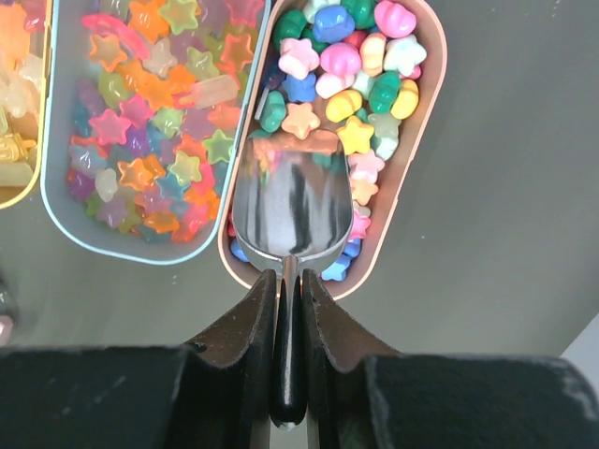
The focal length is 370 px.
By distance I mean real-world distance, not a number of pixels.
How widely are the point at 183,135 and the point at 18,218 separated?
13.5 centimetres

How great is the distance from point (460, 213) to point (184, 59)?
8.66 inches

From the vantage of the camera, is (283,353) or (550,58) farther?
(550,58)

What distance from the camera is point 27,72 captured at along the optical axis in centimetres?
20.9

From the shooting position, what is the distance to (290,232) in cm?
15.3

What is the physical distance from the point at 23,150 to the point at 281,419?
229 millimetres

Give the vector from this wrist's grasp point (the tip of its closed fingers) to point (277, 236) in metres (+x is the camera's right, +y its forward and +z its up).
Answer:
(-0.005, 0.004, 0.017)

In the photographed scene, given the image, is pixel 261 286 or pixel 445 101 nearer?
pixel 261 286

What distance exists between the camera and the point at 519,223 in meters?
0.29

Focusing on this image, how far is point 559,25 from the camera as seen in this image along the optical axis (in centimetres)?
24.1

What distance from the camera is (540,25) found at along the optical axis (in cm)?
24.0

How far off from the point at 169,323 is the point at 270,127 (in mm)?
173

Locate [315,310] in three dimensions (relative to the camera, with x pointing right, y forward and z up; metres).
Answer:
(0.005, 0.104, -0.023)

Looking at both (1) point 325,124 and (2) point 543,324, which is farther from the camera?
(2) point 543,324

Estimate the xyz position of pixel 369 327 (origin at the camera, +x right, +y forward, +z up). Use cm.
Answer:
(5.9, 30.7, -8.4)

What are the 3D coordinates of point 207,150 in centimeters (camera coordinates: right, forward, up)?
(-5.7, 22.8, 4.8)

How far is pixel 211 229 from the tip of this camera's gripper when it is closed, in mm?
103

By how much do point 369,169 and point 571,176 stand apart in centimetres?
17.2

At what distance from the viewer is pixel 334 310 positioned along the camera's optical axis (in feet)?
0.34

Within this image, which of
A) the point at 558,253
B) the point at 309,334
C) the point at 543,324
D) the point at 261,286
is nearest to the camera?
the point at 309,334

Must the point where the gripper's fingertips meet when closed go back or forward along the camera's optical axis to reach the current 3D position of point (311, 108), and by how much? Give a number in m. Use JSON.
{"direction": "forward", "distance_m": 0.074}

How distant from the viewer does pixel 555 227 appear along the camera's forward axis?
292 millimetres

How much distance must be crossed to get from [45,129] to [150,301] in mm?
140

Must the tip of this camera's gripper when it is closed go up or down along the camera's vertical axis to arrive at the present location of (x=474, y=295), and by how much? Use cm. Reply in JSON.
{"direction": "down", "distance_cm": 3.7}

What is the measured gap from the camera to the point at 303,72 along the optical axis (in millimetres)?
203

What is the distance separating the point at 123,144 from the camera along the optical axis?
0.22 meters

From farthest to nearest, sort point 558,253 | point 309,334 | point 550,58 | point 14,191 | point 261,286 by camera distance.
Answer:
point 558,253, point 550,58, point 14,191, point 261,286, point 309,334
